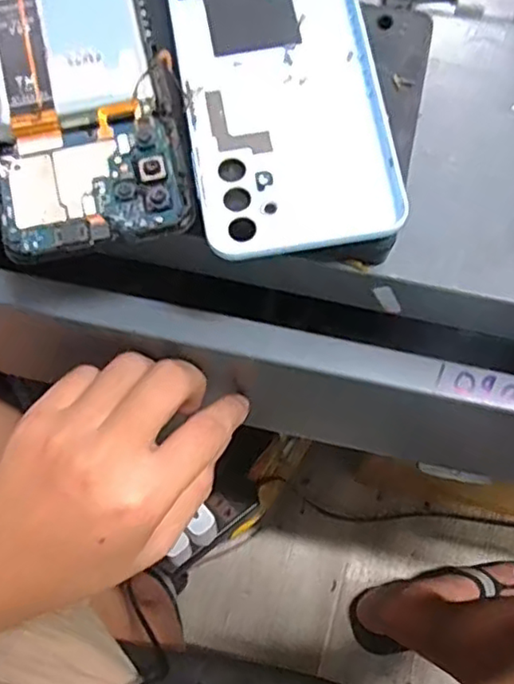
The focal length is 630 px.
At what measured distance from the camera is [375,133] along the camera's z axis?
0.260 meters

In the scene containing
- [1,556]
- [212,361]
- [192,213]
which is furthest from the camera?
[212,361]

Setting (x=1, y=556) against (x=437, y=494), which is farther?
(x=437, y=494)

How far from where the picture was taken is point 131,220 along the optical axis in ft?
0.816

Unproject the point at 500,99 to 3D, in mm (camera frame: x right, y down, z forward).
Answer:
(107, -104, 294)

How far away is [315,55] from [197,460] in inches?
7.14

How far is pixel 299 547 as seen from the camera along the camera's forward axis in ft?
2.995

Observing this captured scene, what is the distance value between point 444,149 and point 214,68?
101 mm

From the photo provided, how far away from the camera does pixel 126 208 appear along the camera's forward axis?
0.251 m

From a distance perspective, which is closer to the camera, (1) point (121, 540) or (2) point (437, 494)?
(1) point (121, 540)

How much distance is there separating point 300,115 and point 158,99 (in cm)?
5.6

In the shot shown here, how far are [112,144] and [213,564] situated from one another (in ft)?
2.489

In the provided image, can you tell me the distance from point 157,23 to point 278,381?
50.6 centimetres

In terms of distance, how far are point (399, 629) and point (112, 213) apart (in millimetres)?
686

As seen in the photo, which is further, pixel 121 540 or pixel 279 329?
pixel 279 329

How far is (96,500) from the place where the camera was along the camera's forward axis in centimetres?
27.2

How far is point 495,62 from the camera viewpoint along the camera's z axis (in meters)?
0.300

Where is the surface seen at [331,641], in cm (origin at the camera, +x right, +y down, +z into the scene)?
(11.0, 43.9, 85.7)

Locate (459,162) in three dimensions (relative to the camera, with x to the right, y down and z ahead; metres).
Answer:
(0.086, -0.074, 0.280)

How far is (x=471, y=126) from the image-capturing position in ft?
0.944

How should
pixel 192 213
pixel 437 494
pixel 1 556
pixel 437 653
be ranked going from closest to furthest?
pixel 192 213, pixel 1 556, pixel 437 653, pixel 437 494

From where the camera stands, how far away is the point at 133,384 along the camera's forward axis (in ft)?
0.984

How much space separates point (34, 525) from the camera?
10.83 inches
